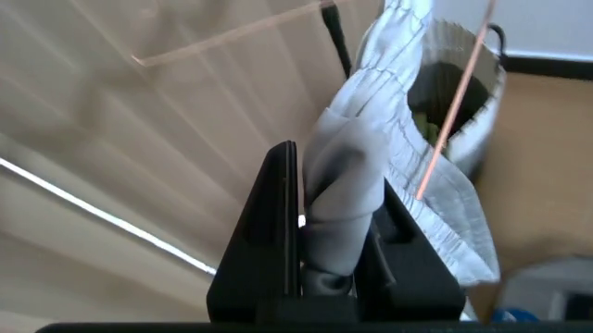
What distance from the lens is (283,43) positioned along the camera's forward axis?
0.876m

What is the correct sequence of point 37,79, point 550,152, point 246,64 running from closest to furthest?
point 37,79 → point 246,64 → point 550,152

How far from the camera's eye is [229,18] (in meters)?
0.738

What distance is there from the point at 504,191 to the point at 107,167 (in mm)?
1197

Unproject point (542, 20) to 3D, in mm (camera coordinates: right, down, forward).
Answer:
(860, -515, 1043)

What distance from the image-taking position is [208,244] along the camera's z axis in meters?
0.927

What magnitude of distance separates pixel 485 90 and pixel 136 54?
1003 mm

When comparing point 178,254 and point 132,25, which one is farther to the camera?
point 178,254

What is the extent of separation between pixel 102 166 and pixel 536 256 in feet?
3.938

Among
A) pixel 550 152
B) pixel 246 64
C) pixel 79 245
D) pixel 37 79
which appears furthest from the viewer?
pixel 550 152

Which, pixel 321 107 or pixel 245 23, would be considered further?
pixel 321 107

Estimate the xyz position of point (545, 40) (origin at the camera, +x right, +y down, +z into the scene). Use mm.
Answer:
(899, -463, 1077)

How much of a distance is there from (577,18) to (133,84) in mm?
1349

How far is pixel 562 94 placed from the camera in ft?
3.679

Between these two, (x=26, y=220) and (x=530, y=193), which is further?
(x=530, y=193)

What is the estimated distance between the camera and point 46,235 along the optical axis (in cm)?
58.7

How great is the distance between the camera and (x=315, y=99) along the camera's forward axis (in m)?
1.052

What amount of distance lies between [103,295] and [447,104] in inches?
52.88

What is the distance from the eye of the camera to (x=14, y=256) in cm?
56.7

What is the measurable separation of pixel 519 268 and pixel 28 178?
124.1 cm

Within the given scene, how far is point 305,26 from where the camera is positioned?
2.975 feet

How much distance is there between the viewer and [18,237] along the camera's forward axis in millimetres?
561

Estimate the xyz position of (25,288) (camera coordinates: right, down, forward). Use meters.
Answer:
(-0.523, 0.233, 0.579)
